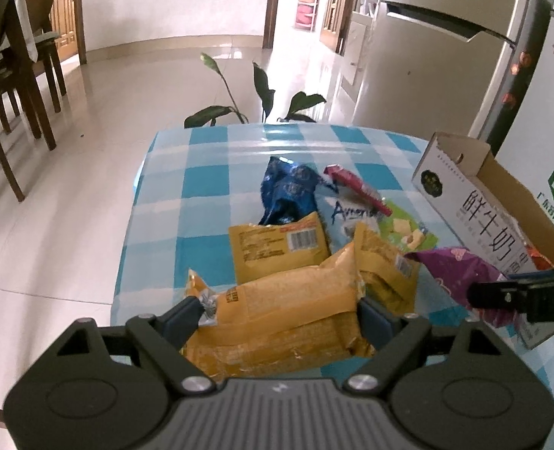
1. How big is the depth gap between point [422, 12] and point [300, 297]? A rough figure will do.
Approximately 0.38m.
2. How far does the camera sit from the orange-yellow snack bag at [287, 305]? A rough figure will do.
Approximately 0.14m.
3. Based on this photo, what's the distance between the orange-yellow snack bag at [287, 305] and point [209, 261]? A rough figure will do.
Approximately 0.13m.
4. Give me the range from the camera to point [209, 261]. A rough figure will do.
Approximately 0.25m.
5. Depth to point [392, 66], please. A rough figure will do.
Approximately 0.73m.
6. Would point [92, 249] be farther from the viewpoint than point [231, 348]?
Yes.
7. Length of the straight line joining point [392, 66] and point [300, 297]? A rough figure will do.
Approximately 0.87m.
